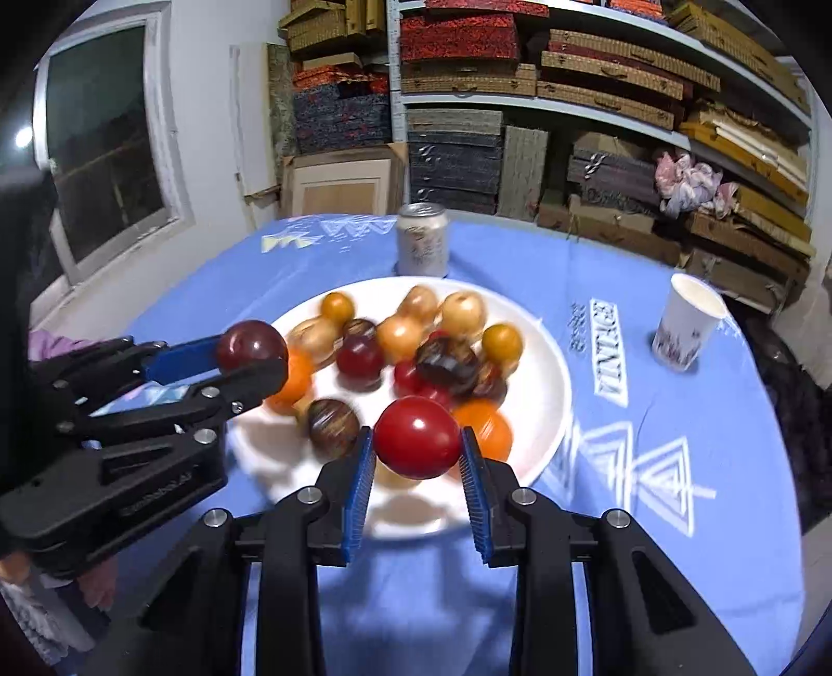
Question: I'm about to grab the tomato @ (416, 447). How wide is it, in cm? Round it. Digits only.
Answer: 3

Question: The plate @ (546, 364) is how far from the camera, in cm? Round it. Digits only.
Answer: 24

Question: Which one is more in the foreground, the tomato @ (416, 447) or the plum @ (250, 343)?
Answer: tomato

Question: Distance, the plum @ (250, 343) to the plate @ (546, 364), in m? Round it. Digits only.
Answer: 0.21

